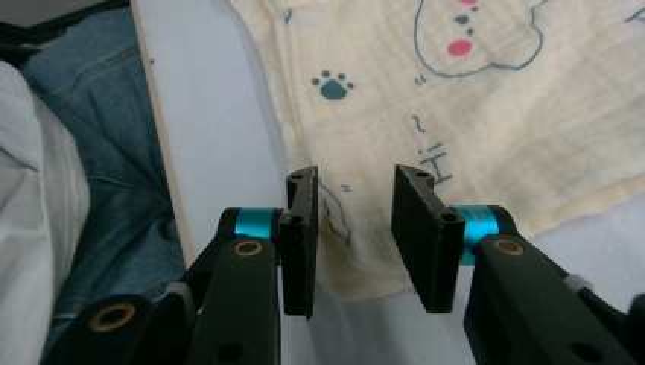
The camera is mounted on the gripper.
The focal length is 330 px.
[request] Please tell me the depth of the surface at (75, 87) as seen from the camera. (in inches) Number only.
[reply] 11.1
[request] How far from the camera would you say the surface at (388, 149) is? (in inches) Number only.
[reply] 4.3
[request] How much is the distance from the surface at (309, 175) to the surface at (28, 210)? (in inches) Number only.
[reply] 8.2
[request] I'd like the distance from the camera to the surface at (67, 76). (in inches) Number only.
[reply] 11.2
